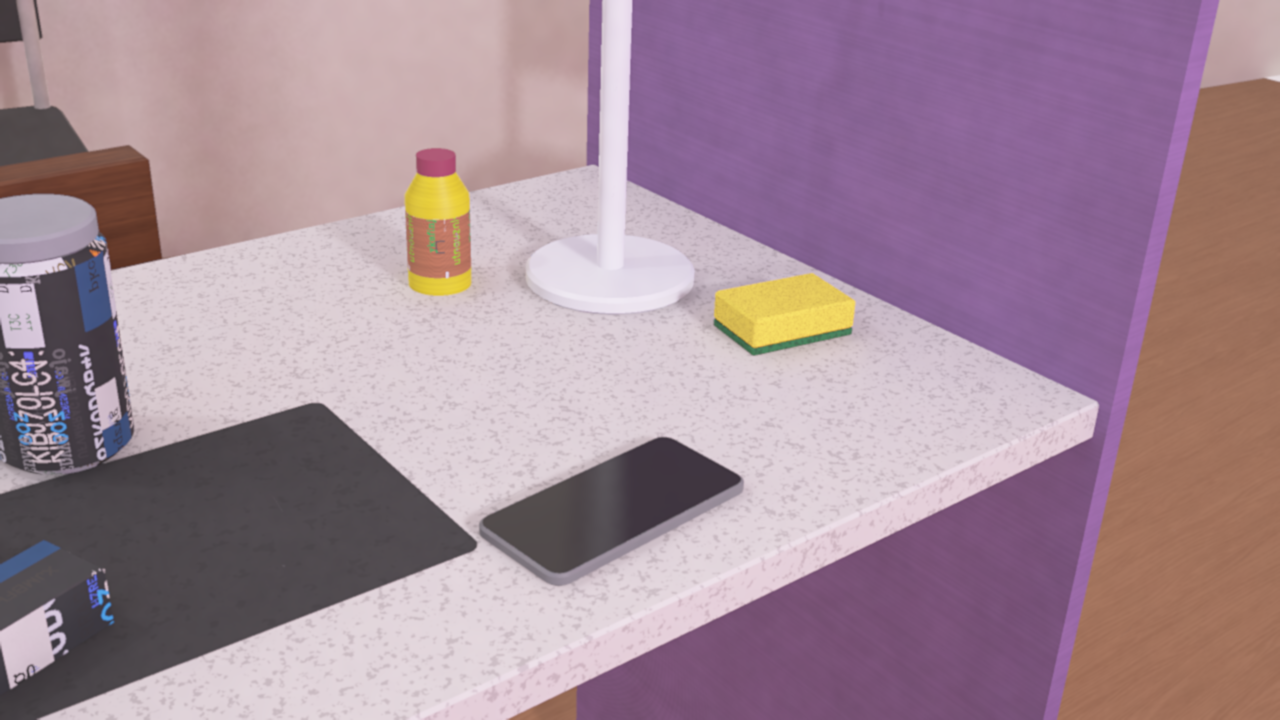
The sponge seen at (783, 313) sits 988 mm from the camera.
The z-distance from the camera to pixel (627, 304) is 1038 mm.
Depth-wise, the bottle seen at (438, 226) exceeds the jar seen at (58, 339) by 261 mm.
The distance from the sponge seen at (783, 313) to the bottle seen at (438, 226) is 269 mm.
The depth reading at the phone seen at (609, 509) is 790 mm.
